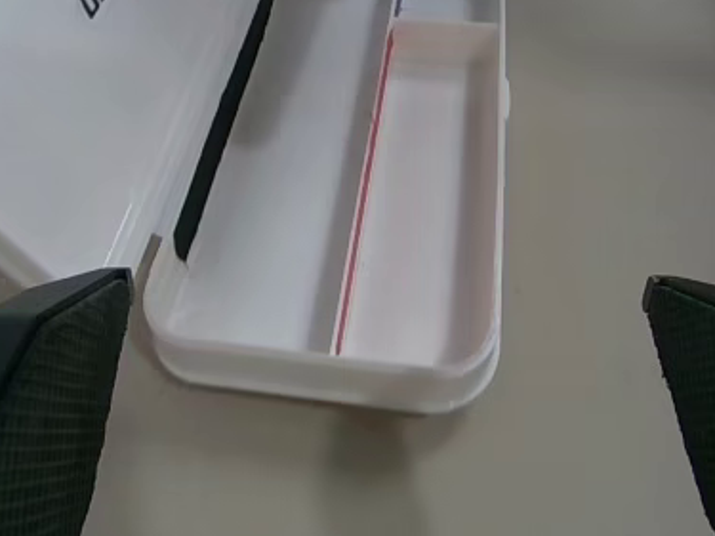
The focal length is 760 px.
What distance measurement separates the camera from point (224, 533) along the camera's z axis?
171mm

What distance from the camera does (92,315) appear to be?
0.289ft

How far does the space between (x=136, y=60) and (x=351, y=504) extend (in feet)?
0.425

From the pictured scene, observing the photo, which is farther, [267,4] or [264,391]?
[267,4]

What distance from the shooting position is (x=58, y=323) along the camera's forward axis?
7.7cm

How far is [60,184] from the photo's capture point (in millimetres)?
173

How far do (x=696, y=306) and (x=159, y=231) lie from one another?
14.4 centimetres

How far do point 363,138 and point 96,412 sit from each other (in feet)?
0.555

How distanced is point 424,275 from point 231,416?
0.066 m

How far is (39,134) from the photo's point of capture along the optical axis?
0.556 ft

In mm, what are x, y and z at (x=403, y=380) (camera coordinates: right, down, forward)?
(10, 26, 176)

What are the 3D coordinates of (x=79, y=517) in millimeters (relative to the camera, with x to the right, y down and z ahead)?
(-30, 27, 81)

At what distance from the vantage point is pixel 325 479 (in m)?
0.178

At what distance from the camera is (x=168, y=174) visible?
0.208 m

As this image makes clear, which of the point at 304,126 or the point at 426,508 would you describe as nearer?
the point at 426,508

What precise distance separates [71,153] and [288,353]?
7.1cm

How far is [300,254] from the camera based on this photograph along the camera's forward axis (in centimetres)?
21.8

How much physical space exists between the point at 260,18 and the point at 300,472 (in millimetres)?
165

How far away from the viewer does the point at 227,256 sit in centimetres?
21.8

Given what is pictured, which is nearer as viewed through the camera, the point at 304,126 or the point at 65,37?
the point at 65,37

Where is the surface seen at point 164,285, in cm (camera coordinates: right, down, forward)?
(-5.2, 0.4, 20.0)
